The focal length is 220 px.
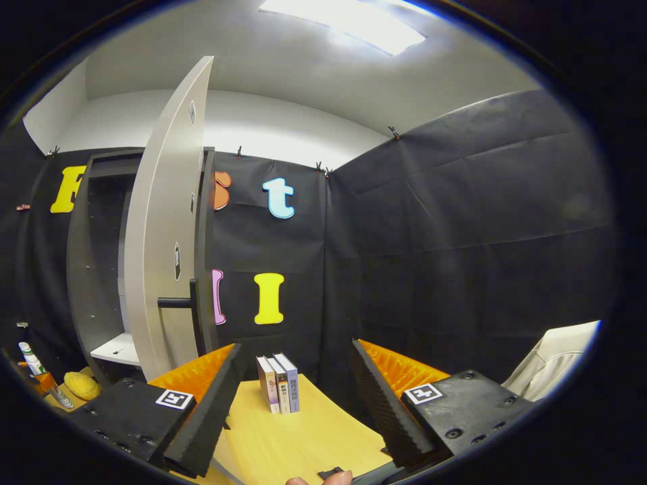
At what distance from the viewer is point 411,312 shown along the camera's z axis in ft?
2.22

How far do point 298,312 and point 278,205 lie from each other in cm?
61.8

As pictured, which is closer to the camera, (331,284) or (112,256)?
(112,256)

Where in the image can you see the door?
(167, 222)

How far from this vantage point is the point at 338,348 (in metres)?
0.94

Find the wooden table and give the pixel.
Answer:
(292, 438)

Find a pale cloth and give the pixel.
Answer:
[555, 353]

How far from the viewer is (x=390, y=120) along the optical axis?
1736 millimetres

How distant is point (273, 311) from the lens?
0.94 m

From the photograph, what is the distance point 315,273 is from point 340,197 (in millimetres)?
470

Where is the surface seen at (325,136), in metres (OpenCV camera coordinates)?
(0.045, -0.914, 1.459)

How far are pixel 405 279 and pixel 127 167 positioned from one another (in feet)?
3.02

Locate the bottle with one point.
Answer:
(30, 358)

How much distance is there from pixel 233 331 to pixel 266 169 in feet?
3.09

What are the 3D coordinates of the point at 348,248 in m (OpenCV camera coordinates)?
(0.122, 0.034, 1.019)

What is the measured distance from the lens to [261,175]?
1047 millimetres

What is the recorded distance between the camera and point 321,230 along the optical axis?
3.811ft

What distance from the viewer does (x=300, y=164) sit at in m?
1.21

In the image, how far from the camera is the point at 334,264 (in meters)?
1.08

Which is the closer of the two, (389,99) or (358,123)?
(389,99)

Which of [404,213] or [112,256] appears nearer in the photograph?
[112,256]
